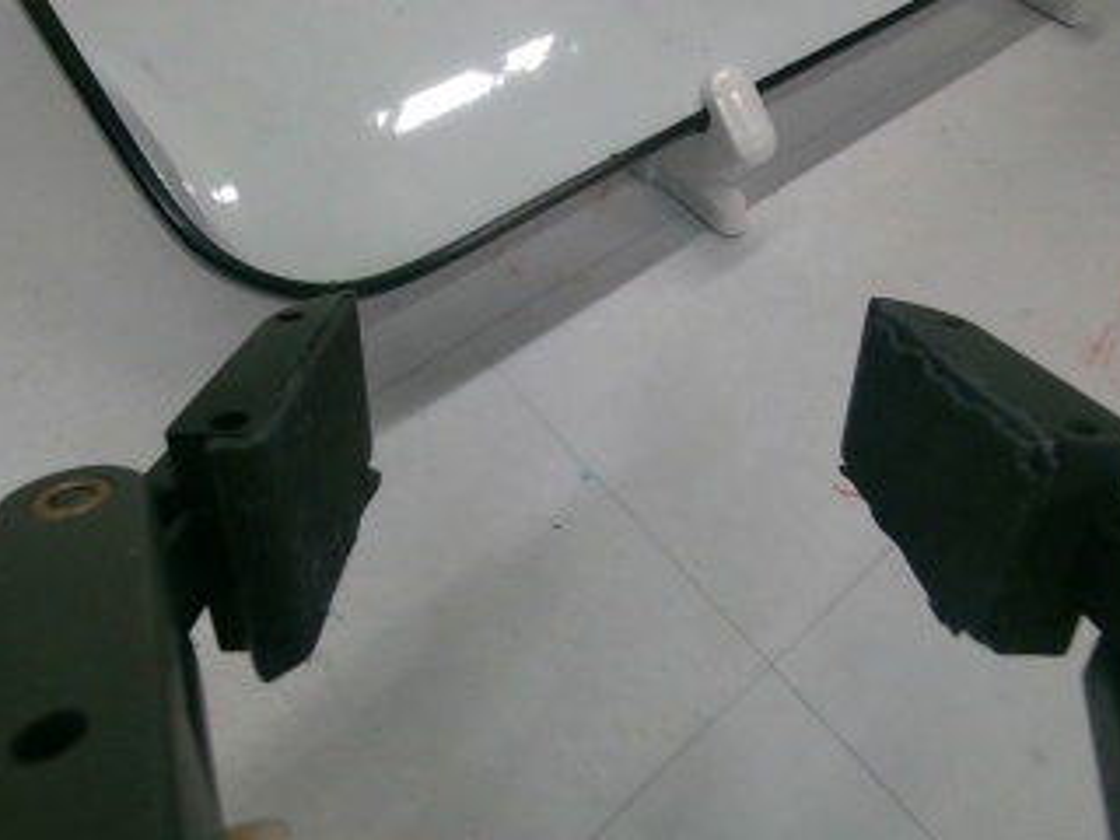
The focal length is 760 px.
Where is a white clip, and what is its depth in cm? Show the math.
Position in the image: (705, 162)
Endpoints: (687, 206), (761, 104)
Span in pixels = √((761 - 687)² + (206 - 104)²) = 126 px
Actual span ≈ 3.1 cm
Distance from the camera = focal length × actual span / span in pixels = 760 × 3.1 / 126 = 18.7 cm
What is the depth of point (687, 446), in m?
0.160
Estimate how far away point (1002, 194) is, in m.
0.210
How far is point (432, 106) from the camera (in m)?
0.142
